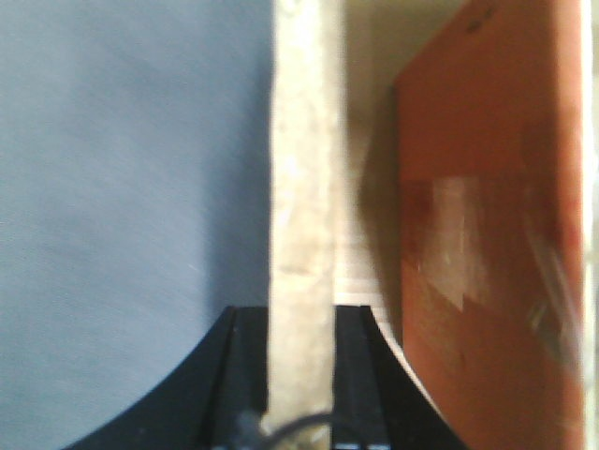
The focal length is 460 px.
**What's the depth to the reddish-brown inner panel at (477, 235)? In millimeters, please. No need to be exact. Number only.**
140

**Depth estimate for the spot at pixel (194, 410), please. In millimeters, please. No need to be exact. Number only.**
72

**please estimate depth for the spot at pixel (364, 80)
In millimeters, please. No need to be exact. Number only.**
246

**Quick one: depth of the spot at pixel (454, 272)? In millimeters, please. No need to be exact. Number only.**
161

